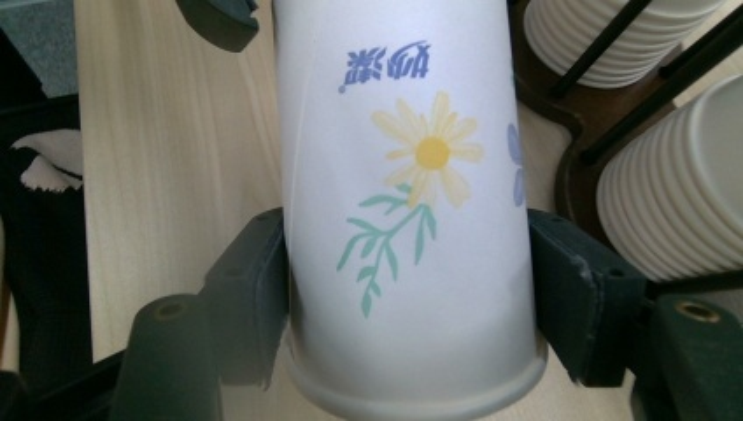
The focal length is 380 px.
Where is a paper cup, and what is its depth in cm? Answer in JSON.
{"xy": [416, 344], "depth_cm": 5.8}
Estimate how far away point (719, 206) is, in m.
0.119
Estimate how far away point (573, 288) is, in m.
0.065
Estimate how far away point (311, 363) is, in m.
0.067
